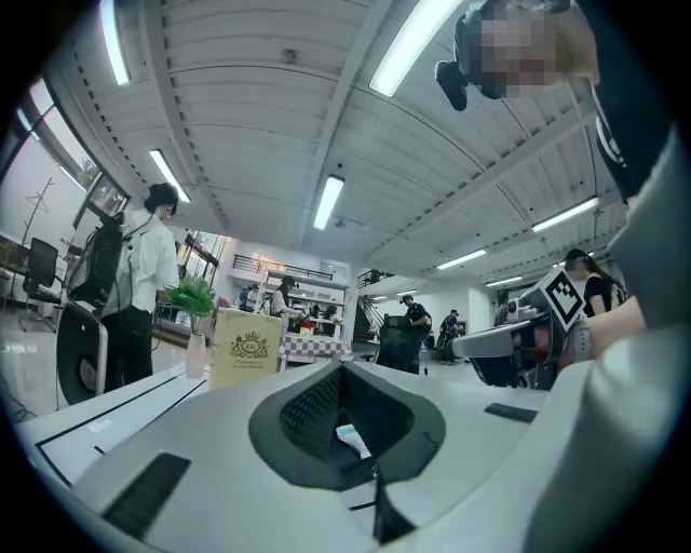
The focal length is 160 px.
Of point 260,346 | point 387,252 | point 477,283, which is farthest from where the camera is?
point 477,283

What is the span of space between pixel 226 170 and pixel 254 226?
1672mm

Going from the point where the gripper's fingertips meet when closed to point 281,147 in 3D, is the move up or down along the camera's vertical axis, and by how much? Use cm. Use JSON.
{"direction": "up", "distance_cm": 167.7}

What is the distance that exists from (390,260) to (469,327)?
335.3cm

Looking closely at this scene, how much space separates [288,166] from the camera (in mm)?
1964

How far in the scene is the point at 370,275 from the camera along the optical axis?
17.800ft

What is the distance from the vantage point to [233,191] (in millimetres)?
2405

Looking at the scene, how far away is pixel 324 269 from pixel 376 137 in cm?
443.3

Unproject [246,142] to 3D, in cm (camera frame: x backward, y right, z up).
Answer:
(-153.3, -126.3, 171.3)

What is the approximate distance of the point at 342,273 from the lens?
5.442m

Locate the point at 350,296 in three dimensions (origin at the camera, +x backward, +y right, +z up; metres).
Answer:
(-4.204, 0.114, -0.527)

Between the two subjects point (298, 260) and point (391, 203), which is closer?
point (391, 203)

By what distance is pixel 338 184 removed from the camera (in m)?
1.786

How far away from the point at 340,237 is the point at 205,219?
331.6 centimetres

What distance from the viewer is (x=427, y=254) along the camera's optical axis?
409.9 cm

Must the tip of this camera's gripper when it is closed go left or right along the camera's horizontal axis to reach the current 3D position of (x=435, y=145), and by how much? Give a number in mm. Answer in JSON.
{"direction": "right", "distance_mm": 1017}

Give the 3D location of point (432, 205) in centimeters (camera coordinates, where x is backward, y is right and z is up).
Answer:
(-241.3, 144.1, 117.9)

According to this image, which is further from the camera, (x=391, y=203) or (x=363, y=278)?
(x=363, y=278)

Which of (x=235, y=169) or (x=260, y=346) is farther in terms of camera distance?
(x=235, y=169)

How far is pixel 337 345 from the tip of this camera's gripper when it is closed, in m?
2.065

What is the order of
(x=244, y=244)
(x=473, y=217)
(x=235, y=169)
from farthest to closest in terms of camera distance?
(x=244, y=244) → (x=473, y=217) → (x=235, y=169)

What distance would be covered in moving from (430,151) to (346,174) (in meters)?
1.130

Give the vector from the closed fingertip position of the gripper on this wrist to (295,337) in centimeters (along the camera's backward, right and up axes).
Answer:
(-177.2, -62.9, -69.9)

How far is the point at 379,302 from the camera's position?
18.908 feet

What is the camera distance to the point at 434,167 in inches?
68.14

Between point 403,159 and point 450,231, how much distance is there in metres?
2.015

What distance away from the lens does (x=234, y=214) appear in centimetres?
307.9
